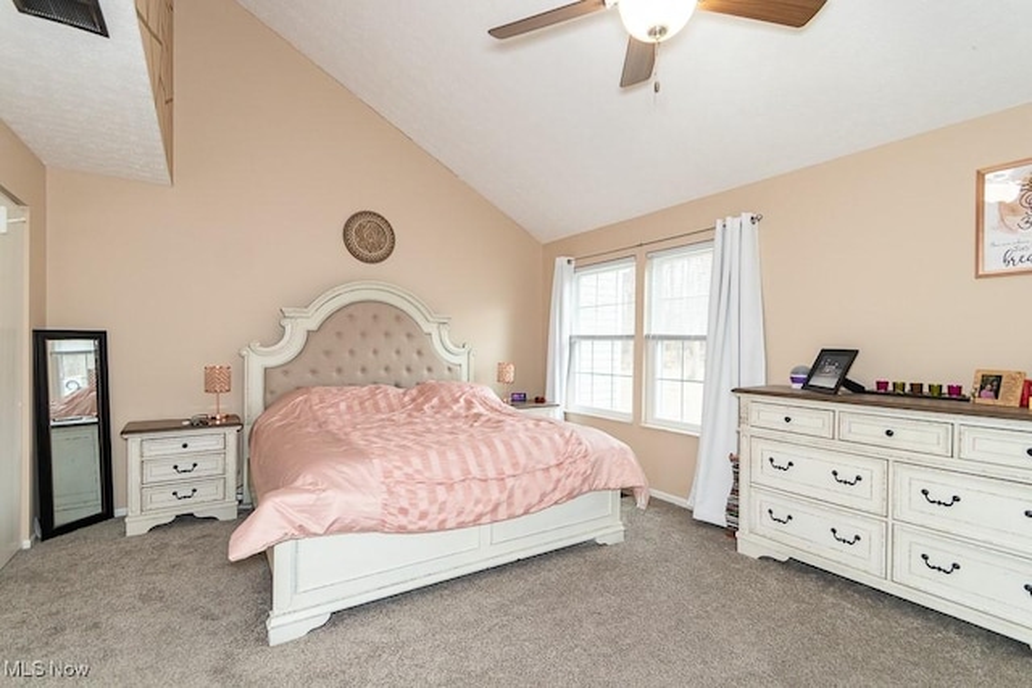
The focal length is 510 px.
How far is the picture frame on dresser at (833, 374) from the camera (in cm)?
300.0
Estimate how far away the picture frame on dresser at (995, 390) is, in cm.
240.4
